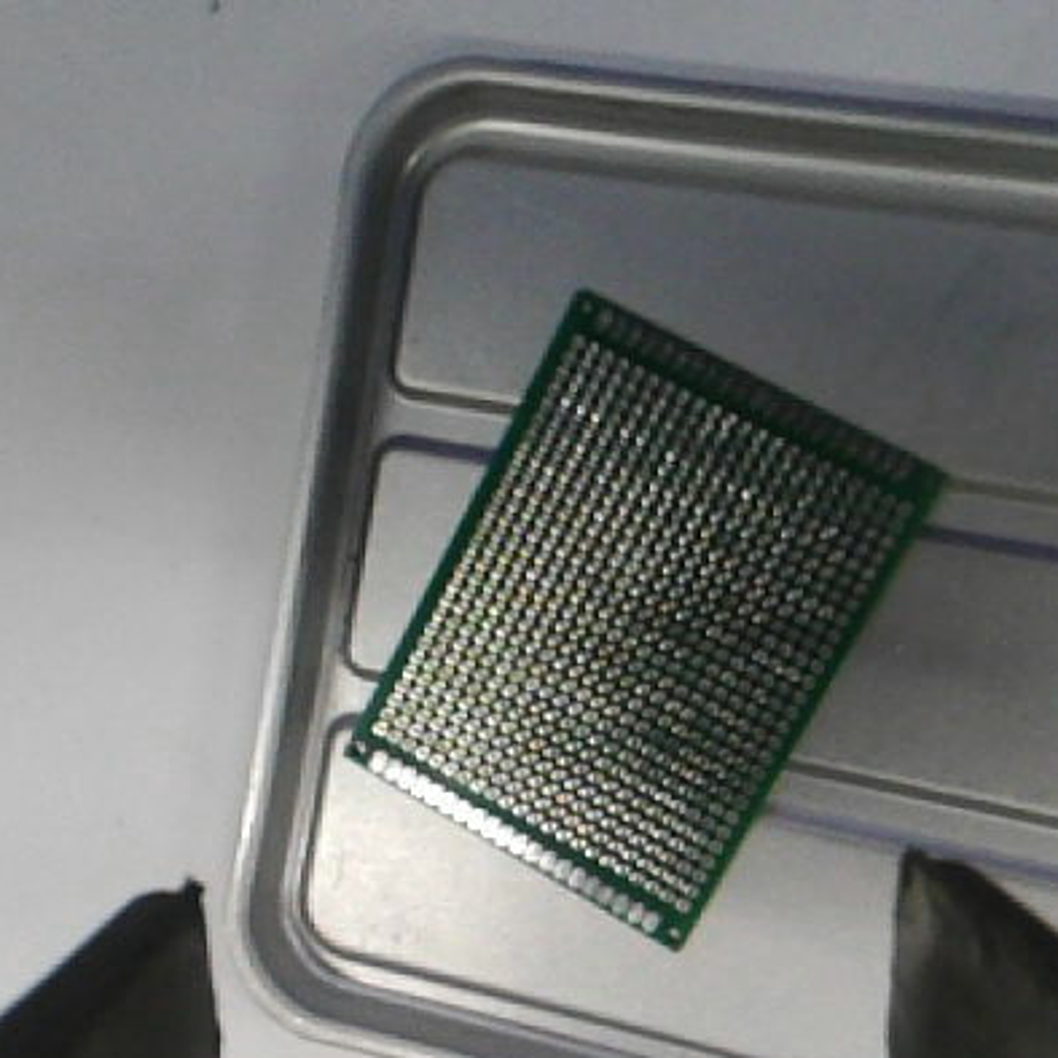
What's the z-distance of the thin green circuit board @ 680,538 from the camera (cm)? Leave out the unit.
19.6
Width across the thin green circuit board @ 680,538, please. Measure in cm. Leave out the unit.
5.9
